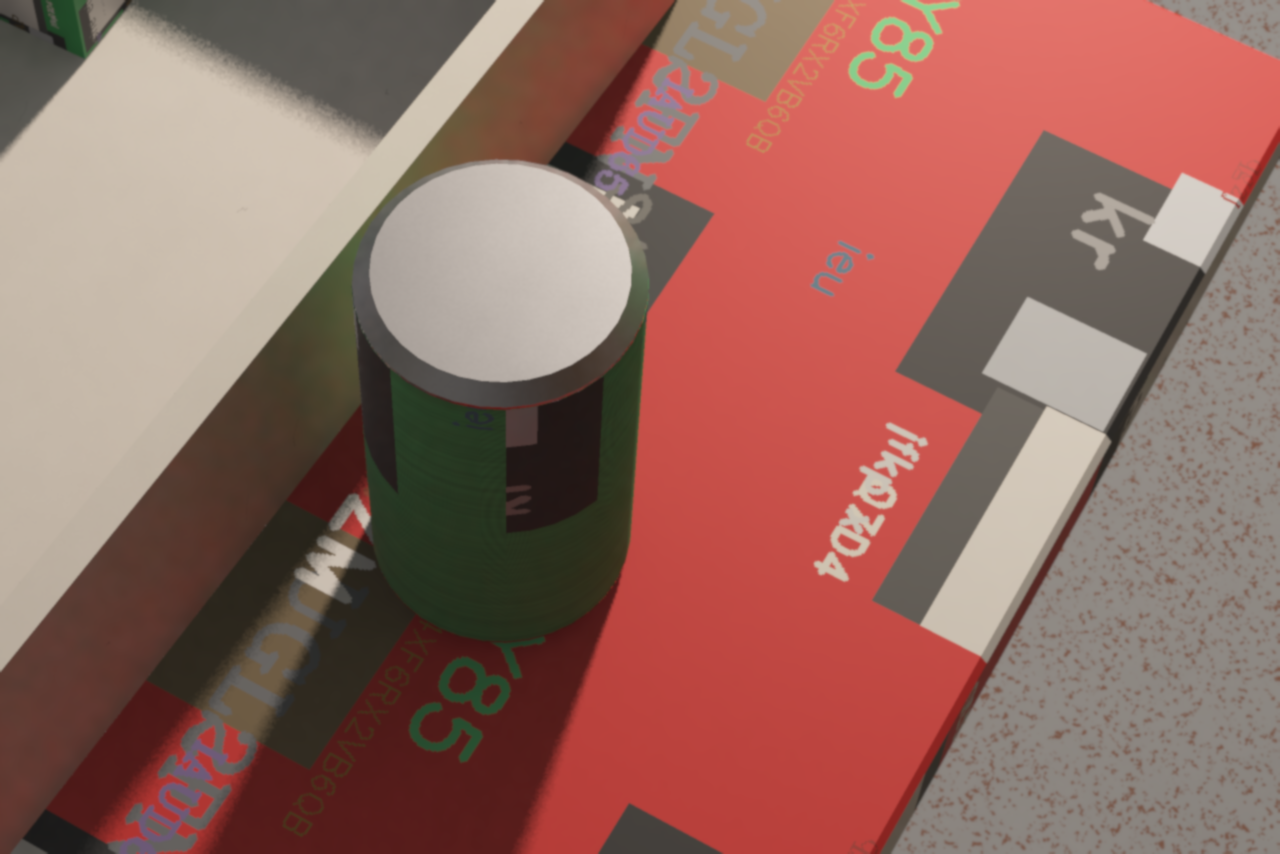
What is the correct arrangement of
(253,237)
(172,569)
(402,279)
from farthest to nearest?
(253,237) → (172,569) → (402,279)

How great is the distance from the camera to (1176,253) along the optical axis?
812mm

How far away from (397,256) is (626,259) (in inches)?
2.00

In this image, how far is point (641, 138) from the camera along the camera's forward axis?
2.706 ft

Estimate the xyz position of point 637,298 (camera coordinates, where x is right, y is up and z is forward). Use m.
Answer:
(-0.001, 0.028, 0.654)

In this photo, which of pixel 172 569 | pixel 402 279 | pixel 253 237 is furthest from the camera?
pixel 253 237

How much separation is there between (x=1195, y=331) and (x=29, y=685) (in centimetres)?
106.5

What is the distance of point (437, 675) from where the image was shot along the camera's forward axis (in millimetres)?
738

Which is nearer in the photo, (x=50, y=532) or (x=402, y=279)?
(x=402, y=279)

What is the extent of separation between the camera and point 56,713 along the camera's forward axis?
0.69m

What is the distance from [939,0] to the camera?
2.802ft

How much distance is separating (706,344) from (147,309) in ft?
0.49

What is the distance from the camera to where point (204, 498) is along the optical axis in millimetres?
710

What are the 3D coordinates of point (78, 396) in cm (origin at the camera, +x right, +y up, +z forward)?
(-14.7, 0.8, 77.2)

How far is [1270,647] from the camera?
153.3 cm

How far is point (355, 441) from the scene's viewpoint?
0.77m

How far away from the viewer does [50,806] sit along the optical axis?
716 mm

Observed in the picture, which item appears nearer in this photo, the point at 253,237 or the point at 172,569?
the point at 172,569

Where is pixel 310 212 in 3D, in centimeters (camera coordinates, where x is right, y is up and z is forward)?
(-9.0, 5.8, 80.4)

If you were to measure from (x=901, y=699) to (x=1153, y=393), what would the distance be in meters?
0.90

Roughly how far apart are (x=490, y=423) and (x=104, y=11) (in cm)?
24.2

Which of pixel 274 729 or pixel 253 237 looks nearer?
pixel 274 729

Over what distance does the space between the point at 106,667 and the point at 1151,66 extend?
346mm
